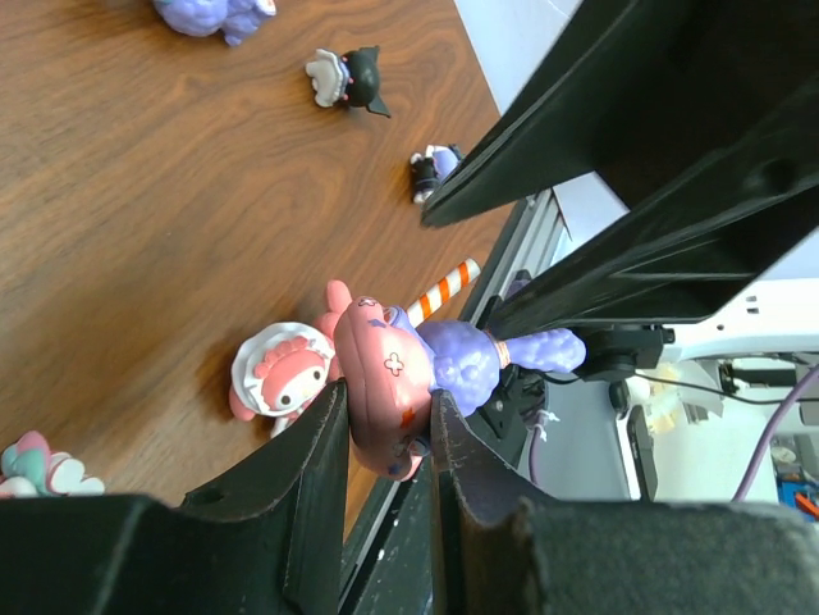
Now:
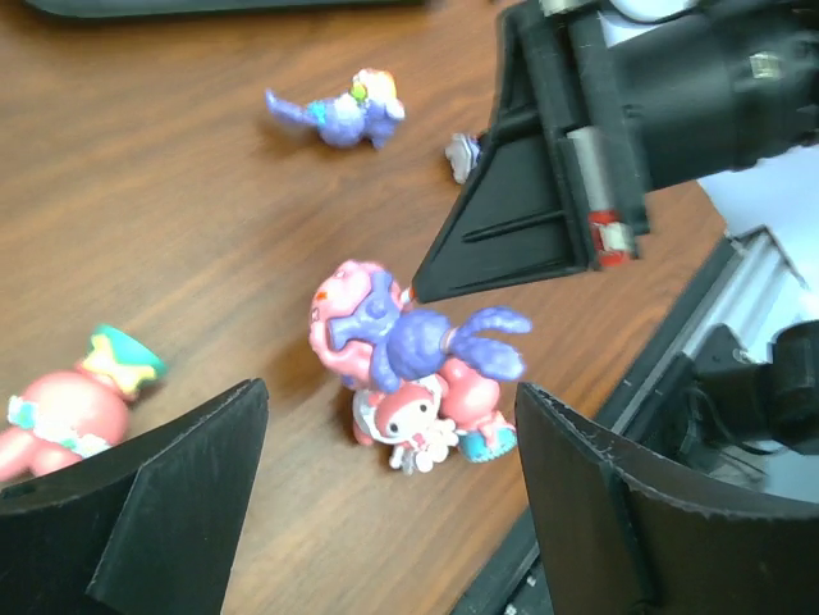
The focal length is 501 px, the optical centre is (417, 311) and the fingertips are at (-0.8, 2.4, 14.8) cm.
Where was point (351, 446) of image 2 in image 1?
[225, 421]
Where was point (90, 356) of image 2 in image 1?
out of view
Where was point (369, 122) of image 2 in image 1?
[233, 10]
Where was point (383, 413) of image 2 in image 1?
[273, 383]
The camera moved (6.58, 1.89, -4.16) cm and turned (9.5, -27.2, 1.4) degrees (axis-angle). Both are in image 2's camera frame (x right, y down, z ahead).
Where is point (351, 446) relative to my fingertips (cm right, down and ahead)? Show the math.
Same point in image 1: (225, 421)
Lens distortion: small
With the camera's turn undone = (225, 421) rotated by (-9.5, 27.2, -1.4) degrees = (473, 505)
Shift in x = 473 - 351 = 122 px
Pixels from centre = 473 - 417 = 56 px
Depth = (focal length × move right - pixels from centre × move ahead) / shift = (501 × 6.58 - 56 × (-4.16)) / 122 = (3296.58 - (-232.96)) / 122 = 3529.54 / 122 = 28.9 cm
Right of the camera = (x - centre x) × depth / focal length = (351 - 417) × 28.9 / 501 = -3.8 cm
Down from the camera = (y - centre y) × depth / focal length = (446 - 311) × 28.9 / 501 = 7.8 cm
Offset = (right, down, depth) - fingertips = (-3.8, 7.8, 28.9) - (-0.8, 2.4, 14.8) = (-3.0, 5.4, 14.1) cm
Would the fingertips close on that exact spot? no
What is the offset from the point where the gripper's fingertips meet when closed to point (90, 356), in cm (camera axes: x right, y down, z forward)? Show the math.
Same point in image 1: out of view, so can't triangulate
Estimated depth ≈ 21.6 cm
Right of the camera ≈ -14.3 cm
Down from the camera ≈ 2.0 cm
Offset = (right, down, depth) - fingertips = (-14.3, 2.0, 21.6) - (-0.8, 2.4, 14.8) = (-13.5, -0.4, 6.8) cm
Would the fingertips close on that exact spot? no
